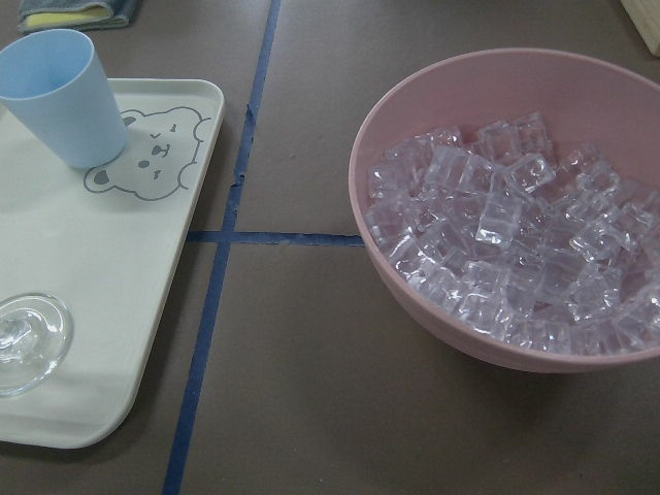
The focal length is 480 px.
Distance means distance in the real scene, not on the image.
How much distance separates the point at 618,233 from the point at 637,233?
0.012 meters

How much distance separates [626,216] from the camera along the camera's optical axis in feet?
0.907

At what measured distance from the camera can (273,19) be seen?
0.496 metres

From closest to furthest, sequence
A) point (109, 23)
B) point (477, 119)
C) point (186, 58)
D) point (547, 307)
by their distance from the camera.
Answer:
point (547, 307) < point (477, 119) < point (186, 58) < point (109, 23)

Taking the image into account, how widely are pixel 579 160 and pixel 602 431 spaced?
0.550ft

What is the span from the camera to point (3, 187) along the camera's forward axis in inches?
15.52

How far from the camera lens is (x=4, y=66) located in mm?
353

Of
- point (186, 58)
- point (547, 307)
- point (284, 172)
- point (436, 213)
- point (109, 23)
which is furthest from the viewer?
point (109, 23)

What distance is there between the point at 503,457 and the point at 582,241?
0.130m

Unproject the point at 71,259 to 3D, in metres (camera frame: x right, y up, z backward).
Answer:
(-0.190, -0.007, -0.353)

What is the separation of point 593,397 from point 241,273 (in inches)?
9.29

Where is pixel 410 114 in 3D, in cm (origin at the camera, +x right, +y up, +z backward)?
(5.2, 8.7, -30.7)

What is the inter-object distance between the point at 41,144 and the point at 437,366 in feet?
1.238

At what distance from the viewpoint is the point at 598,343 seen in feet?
0.766

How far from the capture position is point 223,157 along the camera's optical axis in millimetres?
399

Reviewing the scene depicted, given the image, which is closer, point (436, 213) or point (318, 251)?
point (436, 213)

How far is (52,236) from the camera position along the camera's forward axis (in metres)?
0.364

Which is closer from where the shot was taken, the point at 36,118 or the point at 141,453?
the point at 141,453

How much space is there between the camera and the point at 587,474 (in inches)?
10.27

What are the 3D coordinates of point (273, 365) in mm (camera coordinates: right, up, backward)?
(-36, -73, -304)

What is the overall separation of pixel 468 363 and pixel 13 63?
39.0 centimetres

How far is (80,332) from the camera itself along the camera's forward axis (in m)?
0.321

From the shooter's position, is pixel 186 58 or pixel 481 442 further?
pixel 186 58
